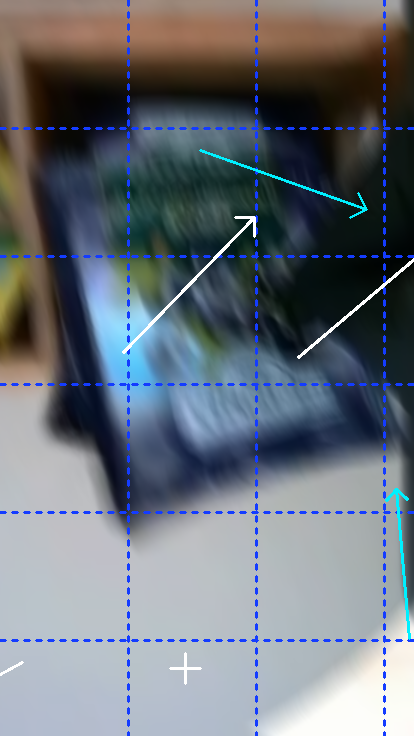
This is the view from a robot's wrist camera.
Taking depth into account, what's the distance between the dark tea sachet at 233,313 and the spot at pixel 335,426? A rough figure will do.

approx. 32 mm

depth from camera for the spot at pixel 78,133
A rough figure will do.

approx. 99 mm

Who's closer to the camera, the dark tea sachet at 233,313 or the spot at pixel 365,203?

the spot at pixel 365,203

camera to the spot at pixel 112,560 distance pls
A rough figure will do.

approx. 195 mm

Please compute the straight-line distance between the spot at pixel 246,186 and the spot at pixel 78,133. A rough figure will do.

approx. 38 mm

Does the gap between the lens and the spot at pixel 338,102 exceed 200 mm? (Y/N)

N

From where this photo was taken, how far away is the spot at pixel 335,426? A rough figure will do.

approx. 100 mm

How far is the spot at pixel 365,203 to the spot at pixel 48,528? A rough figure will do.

approx. 167 mm

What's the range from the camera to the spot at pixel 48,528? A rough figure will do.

approx. 187 mm

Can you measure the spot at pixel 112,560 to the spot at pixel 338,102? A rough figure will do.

approx. 176 mm

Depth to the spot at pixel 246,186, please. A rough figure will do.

approx. 100 mm

